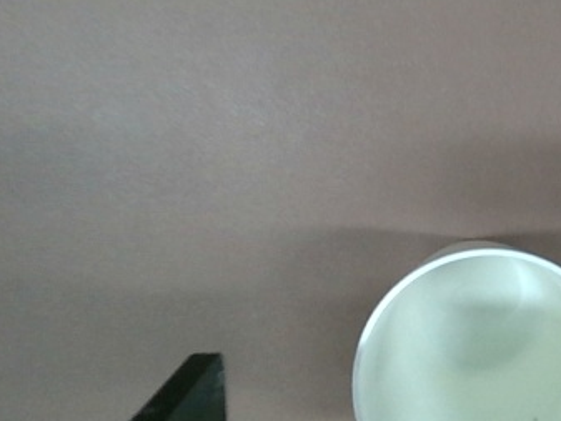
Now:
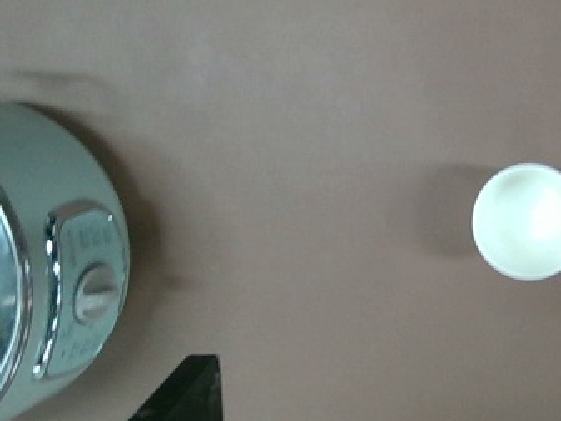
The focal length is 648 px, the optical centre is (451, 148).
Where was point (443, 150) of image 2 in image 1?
[313, 202]
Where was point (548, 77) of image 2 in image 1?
[515, 46]
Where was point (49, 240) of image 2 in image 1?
out of view
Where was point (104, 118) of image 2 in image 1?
out of view
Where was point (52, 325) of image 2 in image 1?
out of view
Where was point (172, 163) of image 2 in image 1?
out of view
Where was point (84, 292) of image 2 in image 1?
out of view
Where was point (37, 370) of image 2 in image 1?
out of view
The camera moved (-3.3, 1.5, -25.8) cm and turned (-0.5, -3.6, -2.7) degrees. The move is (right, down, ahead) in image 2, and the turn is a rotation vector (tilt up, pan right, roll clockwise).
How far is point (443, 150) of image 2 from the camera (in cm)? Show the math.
Match in image 1: (313, 202)
Lens distortion: small
Without the rotation = (313, 202) rotated by (0.5, 3.6, 2.7) degrees = (353, 190)
Parallax in x = 353 - 443 = -90 px
Pixels from centre = 353 - 451 = -98 px
Depth = (focal length * move right - pixels from centre * move ahead) / parallax = (648 * (-3.3) - (-98) * (-25.8)) / (-90) = (-2138.4 - 2528.4) / (-90) = -4666.8 / (-90) = 51.9 cm
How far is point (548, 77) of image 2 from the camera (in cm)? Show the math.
Match in image 1: (515, 46)
Lens distortion: small
Without the rotation = (515, 46) rotated by (0.5, 3.6, 2.7) degrees = (561, 43)
Parallax in y = 43 - 77 = -34 px
Pixels from centre = 43 - 148 = -105 px
Depth = (focal length * move down - pixels from centre * move ahead) / parallax = (648 * 1.5 - (-105) * (-25.8)) / (-34) = (972 - 2709) / (-34) = -1737 / (-34) = 51.1 cm
